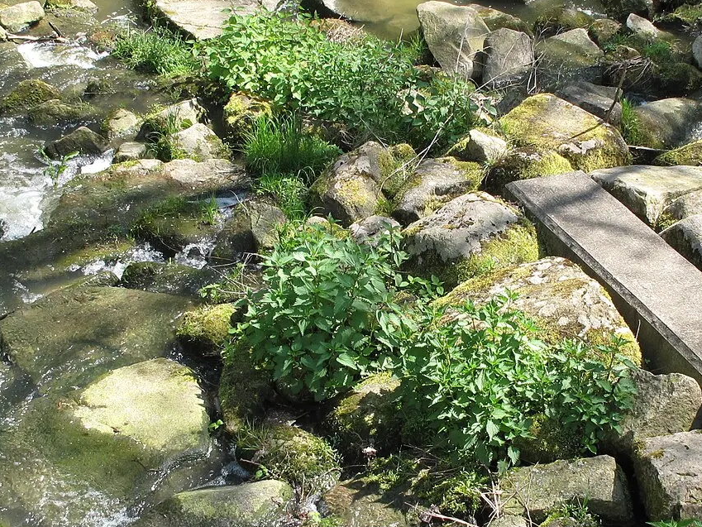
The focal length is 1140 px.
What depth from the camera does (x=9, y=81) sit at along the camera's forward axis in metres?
10.3

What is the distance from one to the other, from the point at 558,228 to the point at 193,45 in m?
4.80

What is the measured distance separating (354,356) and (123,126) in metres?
4.24

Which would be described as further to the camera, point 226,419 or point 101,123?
point 101,123

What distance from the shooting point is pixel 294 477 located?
5907 mm

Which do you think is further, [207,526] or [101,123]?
[101,123]

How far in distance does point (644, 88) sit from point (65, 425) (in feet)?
18.3

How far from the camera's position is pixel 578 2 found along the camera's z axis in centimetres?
1130

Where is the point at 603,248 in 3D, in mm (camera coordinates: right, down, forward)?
(1481, -86, 6606)

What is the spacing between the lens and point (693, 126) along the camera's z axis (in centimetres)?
884

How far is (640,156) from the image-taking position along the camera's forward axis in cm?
828

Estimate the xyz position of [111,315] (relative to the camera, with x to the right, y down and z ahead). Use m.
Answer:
(-1.50, 0.33, 7.22)

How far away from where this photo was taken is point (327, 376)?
6.05 metres

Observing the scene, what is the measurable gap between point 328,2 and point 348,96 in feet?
8.87

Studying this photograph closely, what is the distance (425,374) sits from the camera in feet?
18.9

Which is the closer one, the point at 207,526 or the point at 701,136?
the point at 207,526

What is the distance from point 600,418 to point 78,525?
2.66 m

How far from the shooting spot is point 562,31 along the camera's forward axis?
1043cm

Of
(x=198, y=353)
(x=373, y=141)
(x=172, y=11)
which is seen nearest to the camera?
(x=198, y=353)

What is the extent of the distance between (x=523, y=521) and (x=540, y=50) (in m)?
5.62

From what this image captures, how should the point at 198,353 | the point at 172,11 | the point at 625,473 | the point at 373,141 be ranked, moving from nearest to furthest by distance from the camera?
the point at 625,473, the point at 198,353, the point at 373,141, the point at 172,11

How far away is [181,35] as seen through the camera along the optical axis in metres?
10.9

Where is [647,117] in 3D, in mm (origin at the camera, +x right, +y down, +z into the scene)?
(2305, -1133, 8750)
